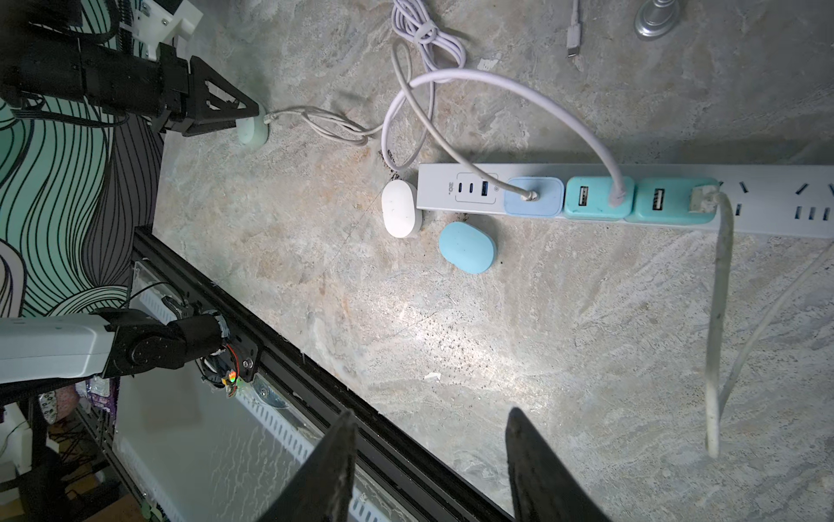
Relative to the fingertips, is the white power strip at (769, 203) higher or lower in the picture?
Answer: Higher
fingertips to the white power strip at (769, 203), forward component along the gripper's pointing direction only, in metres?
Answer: 0.131 m
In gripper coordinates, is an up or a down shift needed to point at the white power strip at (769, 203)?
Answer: Up
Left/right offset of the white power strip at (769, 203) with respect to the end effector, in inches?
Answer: Right: 9.1 in
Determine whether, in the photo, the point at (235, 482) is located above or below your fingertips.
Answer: Below
